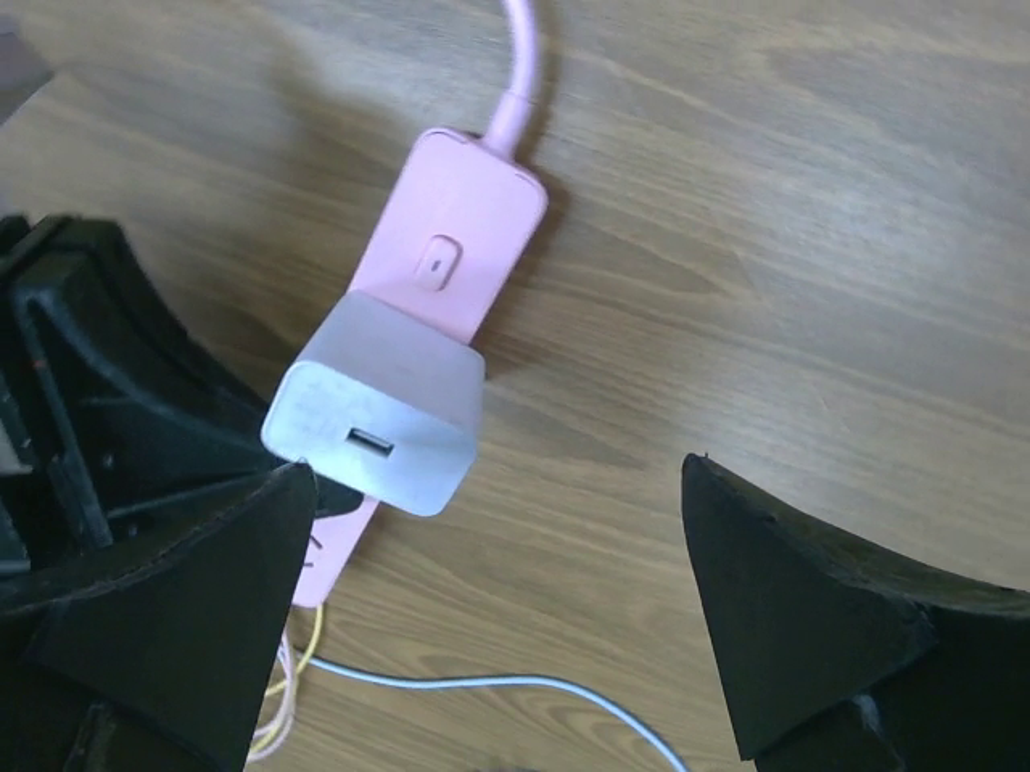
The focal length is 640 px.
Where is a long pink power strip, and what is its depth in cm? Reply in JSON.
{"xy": [462, 213], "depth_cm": 19.4}
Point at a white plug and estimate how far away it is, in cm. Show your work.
Position in the image: (377, 402)
Endpoints: (295, 363), (475, 443)
Apparent size = sqrt((475 - 295)**2 + (443 - 363)**2) = 197 px
Physical size ~ 5.0 cm
Depth = focal length * physical size / apparent size = 640 * 5.0 / 197 = 16.2 cm
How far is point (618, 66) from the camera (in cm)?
19.9
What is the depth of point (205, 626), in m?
0.10
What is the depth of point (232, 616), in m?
0.11
